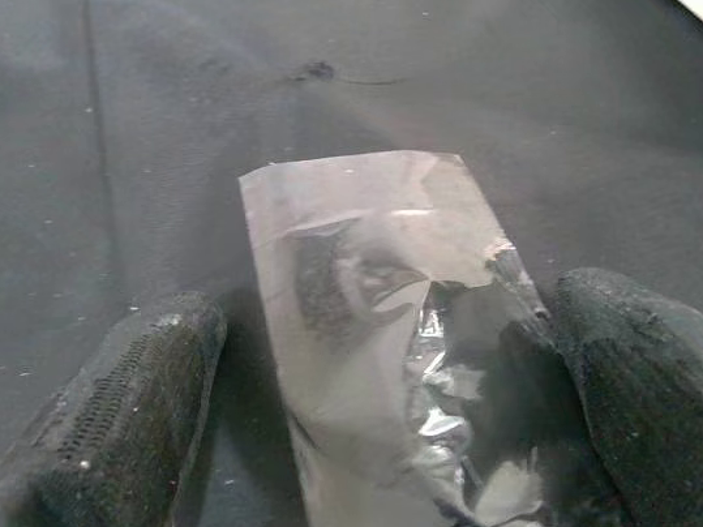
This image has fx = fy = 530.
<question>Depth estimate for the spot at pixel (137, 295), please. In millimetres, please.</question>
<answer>112 millimetres</answer>
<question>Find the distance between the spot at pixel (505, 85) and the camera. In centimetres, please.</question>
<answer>15.1 centimetres</answer>
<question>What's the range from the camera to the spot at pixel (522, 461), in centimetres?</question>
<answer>8.3 centimetres</answer>
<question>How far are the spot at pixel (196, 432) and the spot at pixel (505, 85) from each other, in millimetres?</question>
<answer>124 millimetres</answer>
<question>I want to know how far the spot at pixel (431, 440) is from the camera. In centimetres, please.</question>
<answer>8.1 centimetres</answer>
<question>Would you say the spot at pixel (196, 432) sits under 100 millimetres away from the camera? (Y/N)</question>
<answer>Y</answer>
